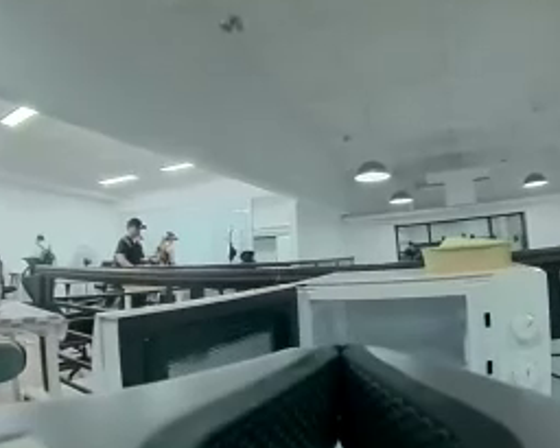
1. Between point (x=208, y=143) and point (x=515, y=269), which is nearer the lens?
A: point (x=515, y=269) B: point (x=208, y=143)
A
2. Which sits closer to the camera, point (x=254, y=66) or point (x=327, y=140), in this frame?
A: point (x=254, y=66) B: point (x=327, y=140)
A
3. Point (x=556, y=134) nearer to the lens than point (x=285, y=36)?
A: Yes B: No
B
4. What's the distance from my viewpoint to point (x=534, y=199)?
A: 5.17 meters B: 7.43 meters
A
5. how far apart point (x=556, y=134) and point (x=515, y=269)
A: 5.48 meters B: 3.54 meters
A
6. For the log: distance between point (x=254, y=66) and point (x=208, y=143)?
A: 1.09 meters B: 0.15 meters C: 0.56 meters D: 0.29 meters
A
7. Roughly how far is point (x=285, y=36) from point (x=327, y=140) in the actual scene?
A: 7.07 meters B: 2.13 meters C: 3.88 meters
B
